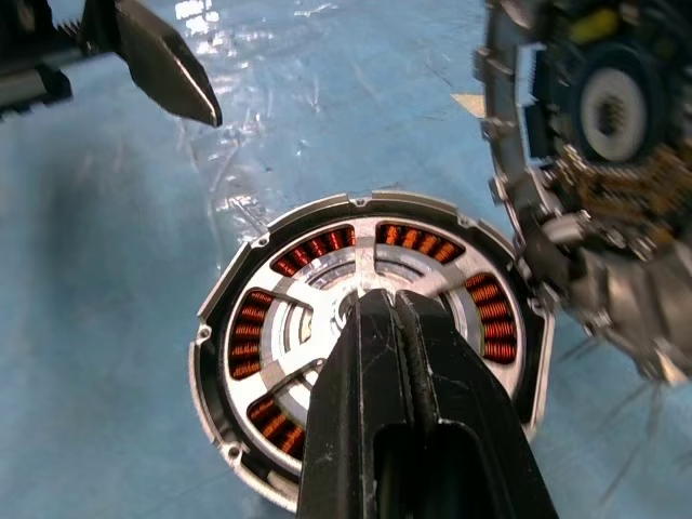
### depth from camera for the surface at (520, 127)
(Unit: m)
Somewhere near 0.107 m.

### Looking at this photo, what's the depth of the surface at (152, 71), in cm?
The surface at (152, 71) sits about 14.4 cm away.

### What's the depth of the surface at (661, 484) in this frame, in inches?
That's 4.3 in.

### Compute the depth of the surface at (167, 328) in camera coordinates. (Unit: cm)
Depth: 16.1 cm.

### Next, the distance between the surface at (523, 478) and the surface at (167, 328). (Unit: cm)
Estimated: 13.9 cm.

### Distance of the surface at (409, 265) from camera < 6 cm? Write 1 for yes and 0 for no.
0

